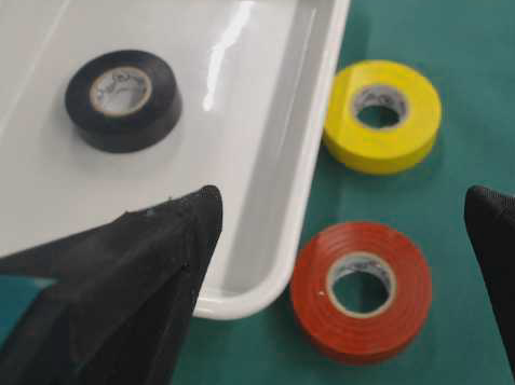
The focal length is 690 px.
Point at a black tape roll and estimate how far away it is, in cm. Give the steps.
Position in the image: (123, 104)
Edge pixels: (72, 119), (176, 84)
Apparent size = √((176 - 72)² + (119 - 84)²) = 110 px
Actual size ≈ 6.4 cm
Distance = focal length · actual size / apparent size = 690 · 6.4 / 110 = 40.1 cm
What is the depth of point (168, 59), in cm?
45.9
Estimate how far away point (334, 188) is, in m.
0.41
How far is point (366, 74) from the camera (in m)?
0.43
